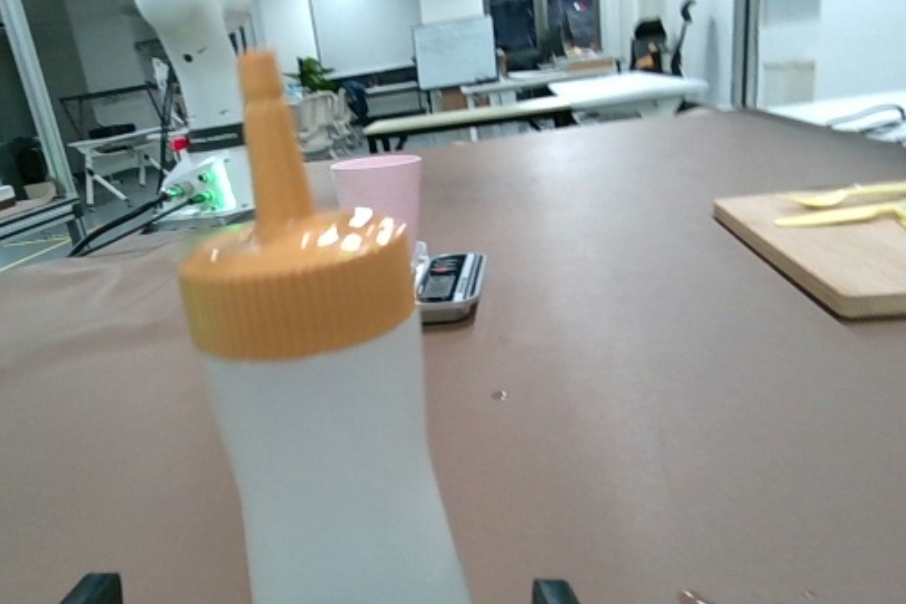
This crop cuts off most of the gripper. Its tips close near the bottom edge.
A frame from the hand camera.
Which lies nearer to the arm's fingertips, the pink cup or the bottle near (299, 300)?
bottle

